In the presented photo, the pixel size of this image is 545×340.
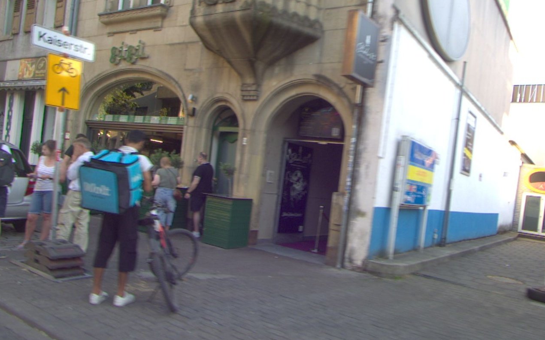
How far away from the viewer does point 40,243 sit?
22.9 feet

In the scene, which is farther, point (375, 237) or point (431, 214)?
point (431, 214)

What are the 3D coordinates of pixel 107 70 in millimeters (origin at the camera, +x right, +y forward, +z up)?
(-4441, 12453, 2580)

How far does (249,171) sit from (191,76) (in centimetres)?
285

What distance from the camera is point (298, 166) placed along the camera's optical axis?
1001 cm

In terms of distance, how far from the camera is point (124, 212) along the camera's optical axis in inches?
173

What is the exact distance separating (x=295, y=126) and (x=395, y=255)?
3.73 metres

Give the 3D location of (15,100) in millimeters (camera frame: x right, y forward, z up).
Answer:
(-8480, 15560, 2207)

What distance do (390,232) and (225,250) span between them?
3204 mm

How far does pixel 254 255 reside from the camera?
321 inches

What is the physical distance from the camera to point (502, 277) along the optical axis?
313 inches

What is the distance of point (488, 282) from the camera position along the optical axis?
23.7 feet

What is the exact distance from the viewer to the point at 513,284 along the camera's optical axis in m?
7.24

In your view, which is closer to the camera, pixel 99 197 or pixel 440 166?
pixel 99 197

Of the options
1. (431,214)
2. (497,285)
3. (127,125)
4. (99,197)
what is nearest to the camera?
(99,197)

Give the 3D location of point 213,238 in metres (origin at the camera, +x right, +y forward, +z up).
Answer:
(-1.16, 8.67, -1.32)

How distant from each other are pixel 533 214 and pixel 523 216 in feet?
1.58

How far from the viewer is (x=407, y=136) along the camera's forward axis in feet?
26.6

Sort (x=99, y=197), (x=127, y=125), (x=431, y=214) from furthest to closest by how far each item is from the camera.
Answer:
(x=127, y=125), (x=431, y=214), (x=99, y=197)

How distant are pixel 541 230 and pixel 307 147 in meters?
17.1

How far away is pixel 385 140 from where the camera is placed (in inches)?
290

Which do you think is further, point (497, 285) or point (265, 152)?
point (265, 152)

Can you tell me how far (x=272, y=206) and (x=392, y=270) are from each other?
3357mm
